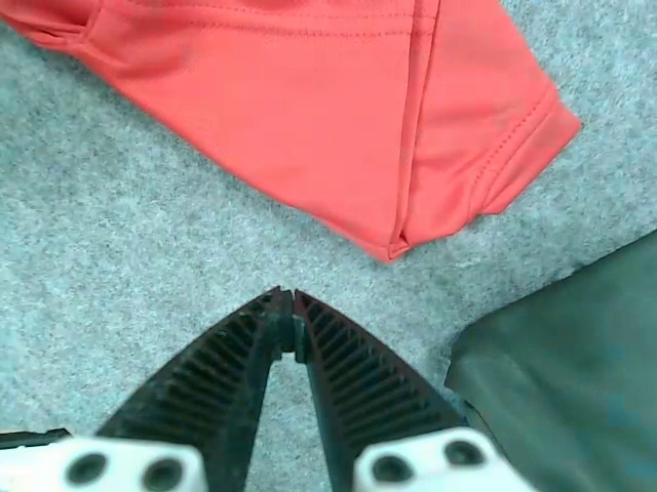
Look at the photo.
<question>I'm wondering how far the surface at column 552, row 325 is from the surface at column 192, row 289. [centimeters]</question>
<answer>It's about 16.6 centimeters.</answer>
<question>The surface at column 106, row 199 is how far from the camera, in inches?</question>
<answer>Somewhere near 8.1 inches.</answer>
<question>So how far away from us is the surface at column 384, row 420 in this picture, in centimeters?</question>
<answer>Roughly 8.7 centimeters from the viewpoint.</answer>
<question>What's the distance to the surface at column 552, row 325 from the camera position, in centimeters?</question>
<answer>It's roughly 21.1 centimeters from the lens.</answer>
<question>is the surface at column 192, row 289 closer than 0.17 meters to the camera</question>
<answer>No</answer>
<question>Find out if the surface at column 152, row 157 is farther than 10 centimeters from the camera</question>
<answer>Yes</answer>
